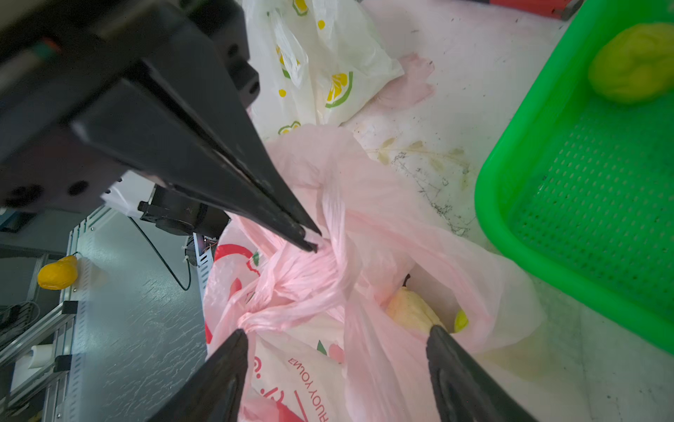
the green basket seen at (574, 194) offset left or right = right 265 millimetres
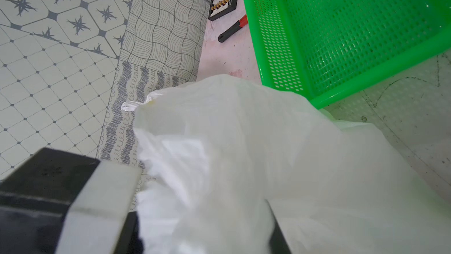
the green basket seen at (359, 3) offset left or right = right 193 millimetres
